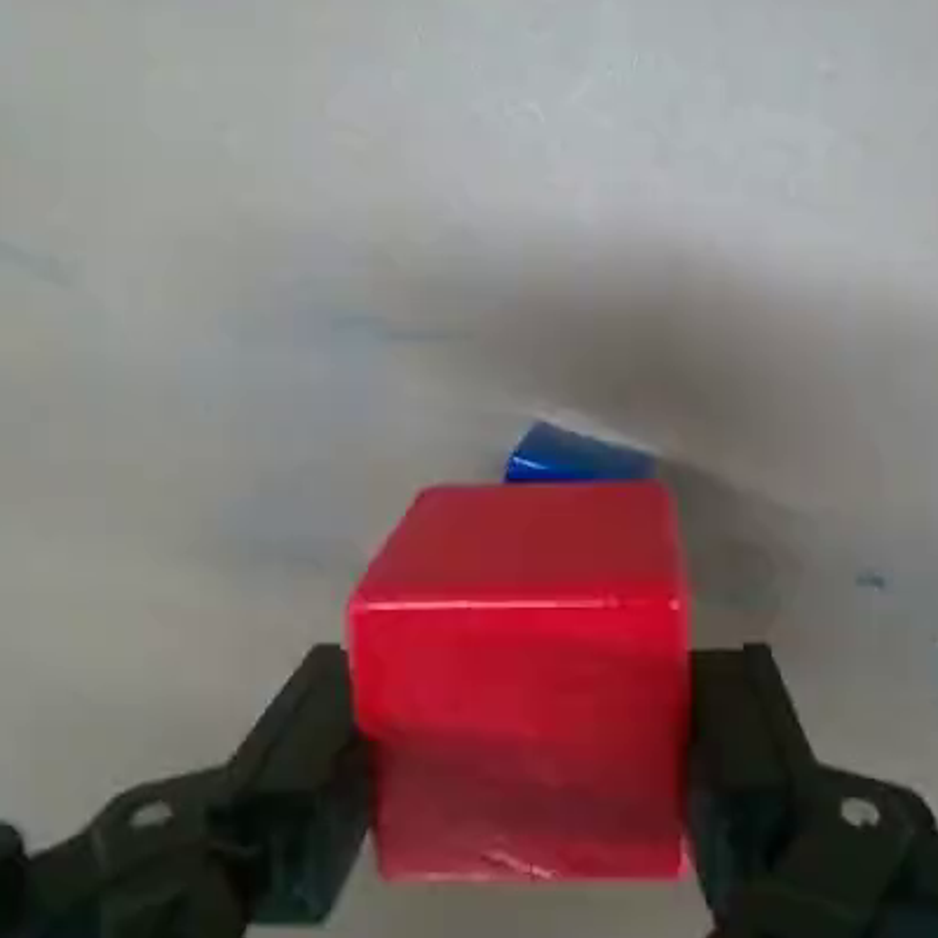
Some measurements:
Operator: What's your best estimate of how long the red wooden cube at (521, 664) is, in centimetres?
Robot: 6.1
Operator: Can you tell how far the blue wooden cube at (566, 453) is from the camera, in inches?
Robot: 8.4
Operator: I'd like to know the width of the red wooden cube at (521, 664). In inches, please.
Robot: 1.7
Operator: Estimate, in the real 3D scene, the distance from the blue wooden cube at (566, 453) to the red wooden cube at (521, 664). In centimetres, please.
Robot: 9.8
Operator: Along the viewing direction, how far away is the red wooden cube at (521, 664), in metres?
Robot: 0.117
